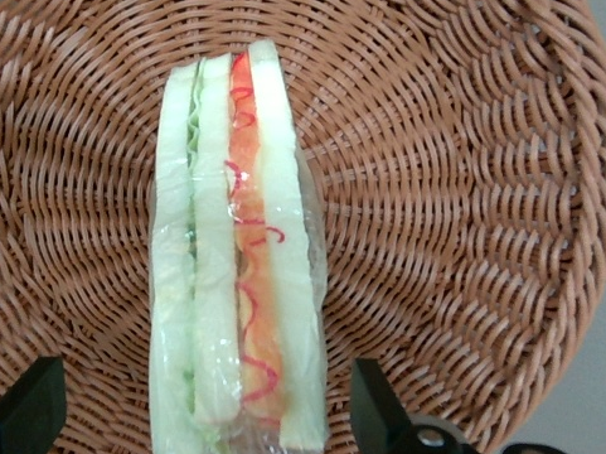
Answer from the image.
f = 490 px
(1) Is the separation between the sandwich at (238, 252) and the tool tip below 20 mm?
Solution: Nope.
